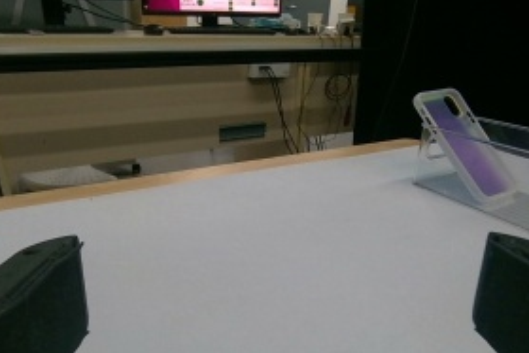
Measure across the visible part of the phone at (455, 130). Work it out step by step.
Actual span: about 15.3 cm
Opposite edges: (430, 92), (503, 200)
Apparent span = sqrt((503 - 430)^2 + (200 - 92)^2) = 130 px
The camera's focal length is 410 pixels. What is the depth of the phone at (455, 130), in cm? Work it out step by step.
Depth = focal length * actual span / apparent span = 410 * 15.3 / 130 = 48.3 cm
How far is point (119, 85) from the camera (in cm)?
137.7
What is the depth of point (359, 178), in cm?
51.2
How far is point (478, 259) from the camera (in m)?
0.338
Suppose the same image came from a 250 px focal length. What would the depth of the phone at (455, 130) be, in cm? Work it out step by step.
Depth = focal length * actual span / apparent span = 250 * 15.3 / 130 = 29.4 cm
